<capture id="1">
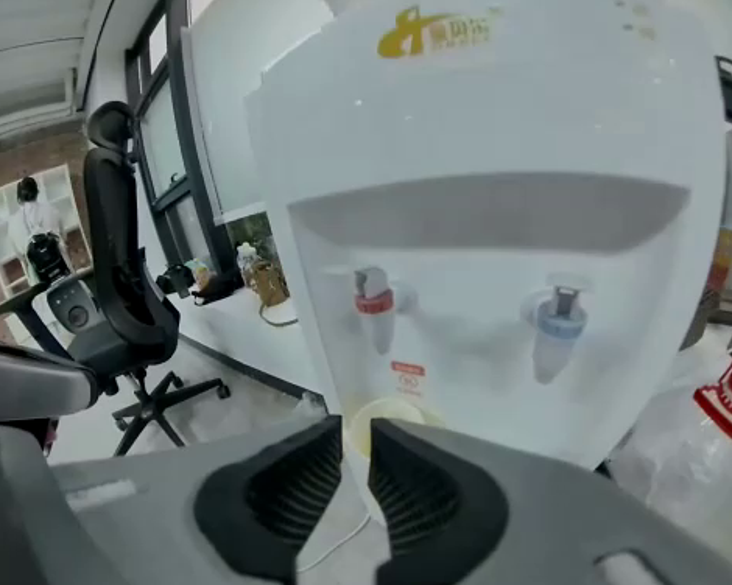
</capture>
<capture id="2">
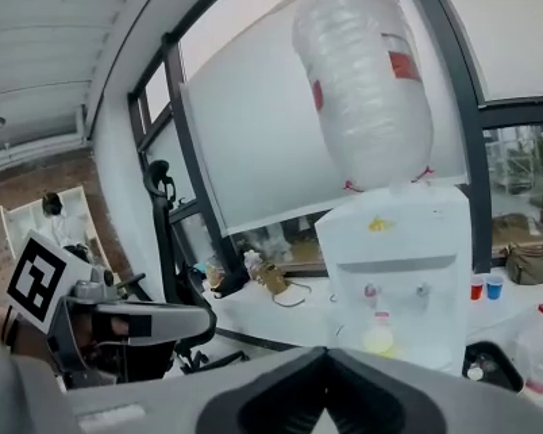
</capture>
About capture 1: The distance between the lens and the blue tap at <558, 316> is 9.8 centimetres.
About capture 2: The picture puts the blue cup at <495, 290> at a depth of 41.8 centimetres.
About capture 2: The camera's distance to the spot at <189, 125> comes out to 162.6 centimetres.
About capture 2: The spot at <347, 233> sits 38.3 centimetres from the camera.
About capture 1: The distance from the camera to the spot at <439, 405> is 22.3 centimetres.
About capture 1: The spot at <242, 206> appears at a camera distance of 111.4 centimetres.
